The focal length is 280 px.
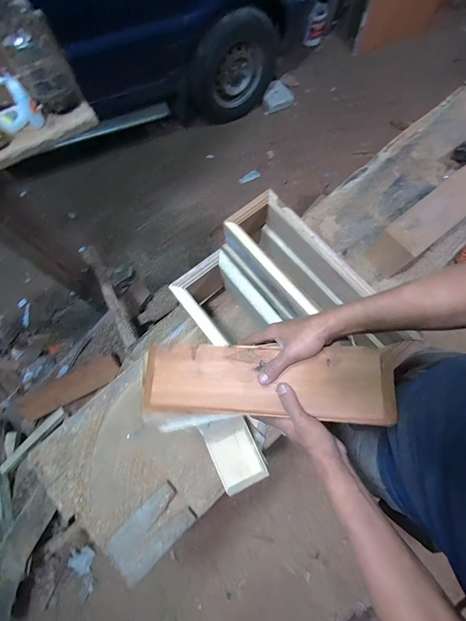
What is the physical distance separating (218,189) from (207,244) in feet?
1.705

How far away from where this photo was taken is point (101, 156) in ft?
5.934

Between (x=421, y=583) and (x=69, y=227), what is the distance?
201.4 cm

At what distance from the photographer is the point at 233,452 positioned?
2.147 feet

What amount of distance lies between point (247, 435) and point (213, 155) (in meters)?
2.009

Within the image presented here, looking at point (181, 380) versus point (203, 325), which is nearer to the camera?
point (181, 380)

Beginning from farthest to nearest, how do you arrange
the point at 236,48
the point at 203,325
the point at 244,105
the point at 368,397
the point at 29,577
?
the point at 244,105
the point at 236,48
the point at 29,577
the point at 203,325
the point at 368,397

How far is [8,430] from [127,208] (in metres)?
1.380

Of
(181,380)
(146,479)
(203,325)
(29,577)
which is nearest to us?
(181,380)

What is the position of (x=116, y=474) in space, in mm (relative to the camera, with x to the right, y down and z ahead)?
(-312, 438, 748)

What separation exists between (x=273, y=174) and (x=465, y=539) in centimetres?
219.7

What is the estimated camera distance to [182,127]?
6.746ft

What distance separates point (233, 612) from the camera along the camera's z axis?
114.6cm

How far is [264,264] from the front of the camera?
0.656m

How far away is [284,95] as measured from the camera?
85.41 inches

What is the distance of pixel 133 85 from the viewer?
180.7 centimetres

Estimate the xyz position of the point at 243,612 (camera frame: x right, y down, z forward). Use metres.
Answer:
(0.041, 1.231, 1.143)

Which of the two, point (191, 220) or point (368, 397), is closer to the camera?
point (368, 397)

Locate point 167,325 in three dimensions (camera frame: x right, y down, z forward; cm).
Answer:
(-24.1, 5.7, 103.1)

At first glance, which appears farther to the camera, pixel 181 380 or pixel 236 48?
pixel 236 48

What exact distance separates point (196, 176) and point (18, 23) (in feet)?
5.754

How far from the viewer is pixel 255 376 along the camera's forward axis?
0.430 m

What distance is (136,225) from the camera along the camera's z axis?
1866 mm
